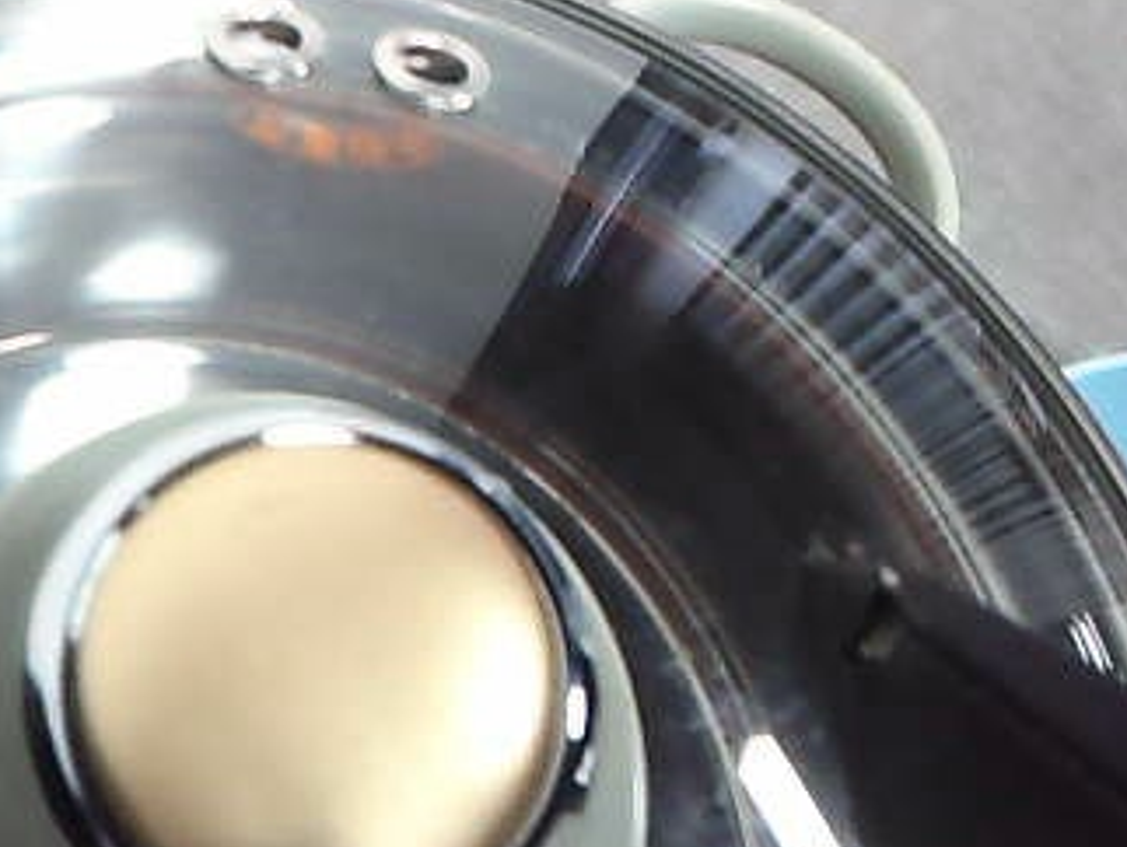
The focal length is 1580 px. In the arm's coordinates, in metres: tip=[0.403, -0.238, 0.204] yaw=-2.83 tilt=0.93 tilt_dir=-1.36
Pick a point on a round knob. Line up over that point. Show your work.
Round knob: pixel (306, 698)
Where the gripper would land: (328, 583)
Error right in the picture ≈ -0.002 m
Error up in the picture ≈ -0.009 m
Picture right, in the arm's axes = (cos(yaw), sin(yaw)) = (cos(-2.83), sin(-2.83)) = (-0.952, -0.307)
Picture up, in the arm's axes = (-sin(yaw), cos(yaw)) = (0.307, -0.952)
Move = error right * picture right + error up * picture up = -0.002 * (-0.952, -0.307) + (-0.009) * (0.307, -0.952) = (-0.001, 0.009) m
New position = tip + move = (0.403, -0.238) + (-0.001, 0.009) = (0.402, -0.229) m
Distance to move = sqrt((-0.001)^2 + 0.009^2) = 0.009 m
Lined up before moving (within 0.02 m)? 0.009 < 0.02, so yes
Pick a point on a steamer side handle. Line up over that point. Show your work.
Steamer side handle: pixel (831, 64)
Where the gripper would land: (328, 583)
Error right in the picture ≈ 0.092 m
Error up in the picture ≈ 0.119 m
Picture right, in the arm's axes = (cos(yaw), sin(yaw)) = (cos(-2.83), sin(-2.83)) = (-0.952, -0.307)
Picture up, in the arm's axes = (-sin(yaw), cos(yaw)) = (0.307, -0.952)
Move = error right * picture right + error up * picture up = 0.092 * (-0.952, -0.307) + 0.119 * (0.307, -0.952) = (-0.051, -0.142) m
New position = tip + move = (0.403, -0.238) + (-0.051, -0.142) = (0.352, -0.380) m
Distance to move = sqrt((-0.051)^2 + (-0.142)^2) = 0.151 m
Lined up before moving (within 0.02 m)? 0.151 >= 0.02, so no
